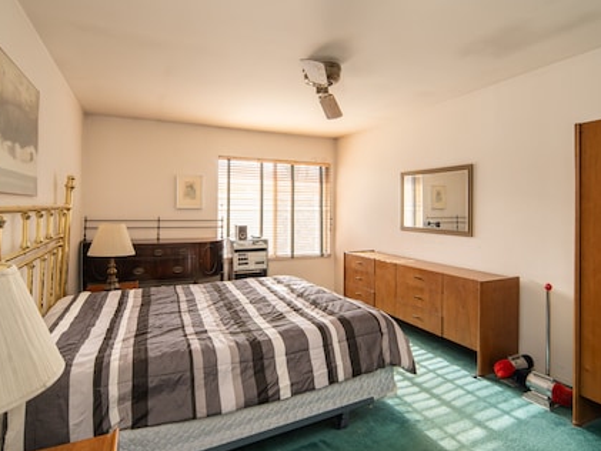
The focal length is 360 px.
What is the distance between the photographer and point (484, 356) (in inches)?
120

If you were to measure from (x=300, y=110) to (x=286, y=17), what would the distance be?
1985 millimetres

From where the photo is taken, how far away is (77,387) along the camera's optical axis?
63.7 inches

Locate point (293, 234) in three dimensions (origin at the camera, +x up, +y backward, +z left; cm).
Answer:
(-13, -558, 11)

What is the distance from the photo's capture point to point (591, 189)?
228 cm

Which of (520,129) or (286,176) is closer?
(520,129)

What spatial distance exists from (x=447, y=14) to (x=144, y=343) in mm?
2554

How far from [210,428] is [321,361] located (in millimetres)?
691

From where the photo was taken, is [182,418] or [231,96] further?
[231,96]

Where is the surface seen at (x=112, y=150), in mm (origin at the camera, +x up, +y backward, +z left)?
(935, -4400, 2334)

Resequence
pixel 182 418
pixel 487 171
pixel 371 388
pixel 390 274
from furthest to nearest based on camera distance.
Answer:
pixel 390 274 > pixel 487 171 > pixel 371 388 > pixel 182 418

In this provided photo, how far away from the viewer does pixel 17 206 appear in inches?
77.6

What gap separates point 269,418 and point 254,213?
354cm

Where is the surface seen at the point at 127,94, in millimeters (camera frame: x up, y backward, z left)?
(1321, -3557, 1740)

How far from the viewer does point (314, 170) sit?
5.73 meters

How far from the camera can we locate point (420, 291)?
3.71 meters

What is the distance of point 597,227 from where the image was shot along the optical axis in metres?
2.27

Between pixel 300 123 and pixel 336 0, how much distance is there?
277 cm

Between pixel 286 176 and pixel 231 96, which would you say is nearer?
pixel 231 96

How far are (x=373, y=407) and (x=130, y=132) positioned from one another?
13.4 ft

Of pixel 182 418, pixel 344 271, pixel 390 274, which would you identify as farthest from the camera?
pixel 344 271

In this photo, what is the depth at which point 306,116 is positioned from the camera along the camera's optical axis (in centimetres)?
436

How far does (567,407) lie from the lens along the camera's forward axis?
8.63 ft
